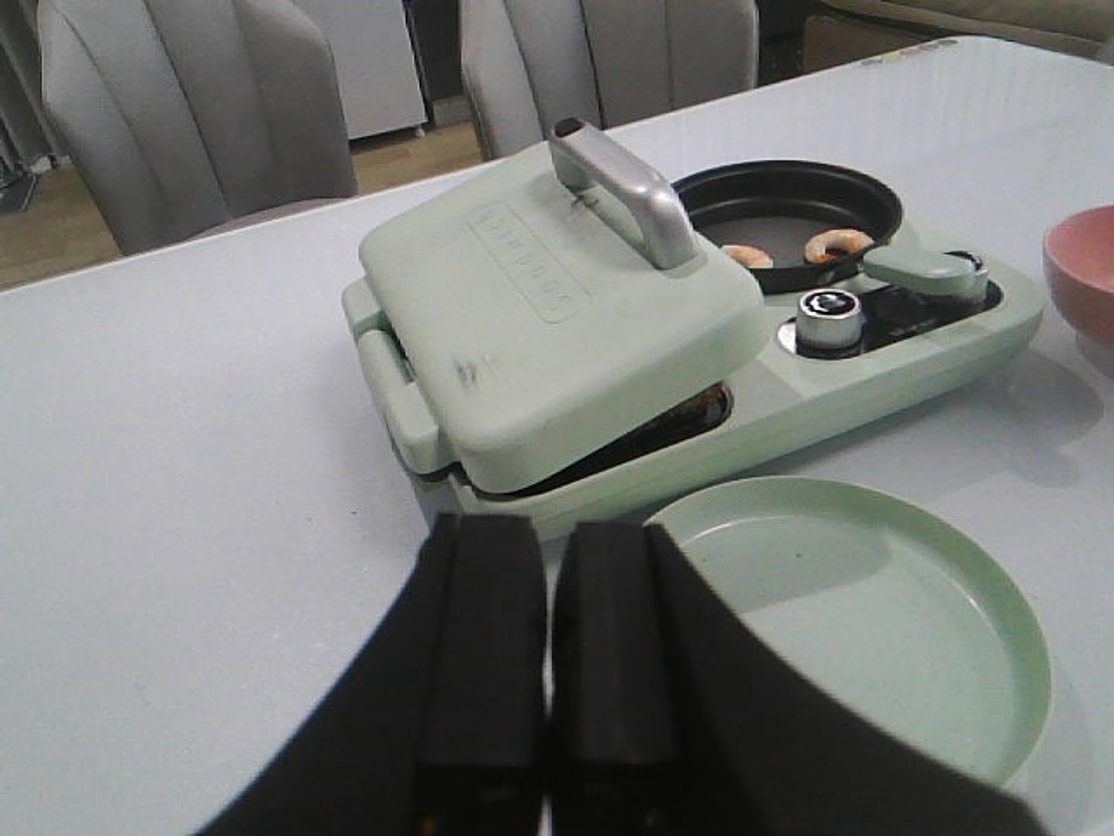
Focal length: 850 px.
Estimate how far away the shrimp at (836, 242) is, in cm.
55.3
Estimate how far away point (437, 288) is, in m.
0.479
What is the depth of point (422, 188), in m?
0.881
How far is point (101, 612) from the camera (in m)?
0.450
